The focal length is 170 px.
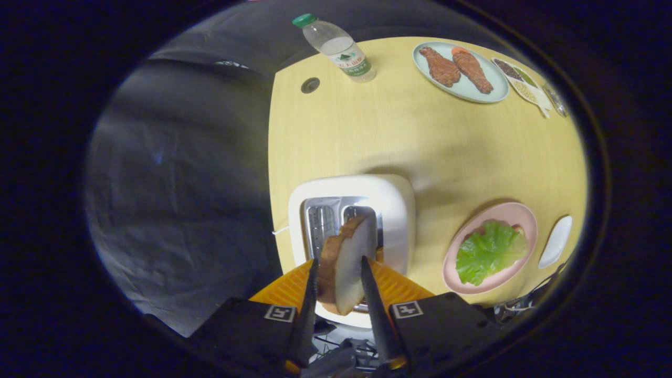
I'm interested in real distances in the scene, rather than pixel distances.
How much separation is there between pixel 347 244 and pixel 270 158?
40.0 cm

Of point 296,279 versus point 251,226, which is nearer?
point 296,279

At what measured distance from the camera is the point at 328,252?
112mm

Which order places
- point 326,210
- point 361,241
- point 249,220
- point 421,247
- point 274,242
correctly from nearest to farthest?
point 361,241 < point 326,210 < point 421,247 < point 249,220 < point 274,242

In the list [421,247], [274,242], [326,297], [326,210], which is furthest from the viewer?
[274,242]

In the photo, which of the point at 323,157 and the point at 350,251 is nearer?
the point at 350,251

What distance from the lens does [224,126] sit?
1.446 ft

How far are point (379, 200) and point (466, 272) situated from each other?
0.259 metres

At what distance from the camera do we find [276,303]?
7.6 cm

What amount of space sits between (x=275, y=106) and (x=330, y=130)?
231 mm

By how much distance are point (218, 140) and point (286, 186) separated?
0.332 m

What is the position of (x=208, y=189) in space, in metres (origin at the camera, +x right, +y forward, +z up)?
(-0.438, 0.447, 0.023)

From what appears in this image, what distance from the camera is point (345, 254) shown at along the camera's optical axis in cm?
11.6

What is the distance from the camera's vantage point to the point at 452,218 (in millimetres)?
256

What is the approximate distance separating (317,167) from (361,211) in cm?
23.9

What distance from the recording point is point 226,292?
1.658 feet

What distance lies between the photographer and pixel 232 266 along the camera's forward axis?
0.551 m

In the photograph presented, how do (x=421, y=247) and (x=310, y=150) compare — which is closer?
(x=421, y=247)

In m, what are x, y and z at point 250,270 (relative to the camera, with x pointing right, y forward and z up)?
(-0.405, 0.628, -0.381)

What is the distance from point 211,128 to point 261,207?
40.7cm

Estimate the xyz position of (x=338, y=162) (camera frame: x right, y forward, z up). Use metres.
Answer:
(-0.004, 0.342, 0.077)

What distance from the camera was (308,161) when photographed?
1.226 ft

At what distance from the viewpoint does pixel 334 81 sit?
324 millimetres
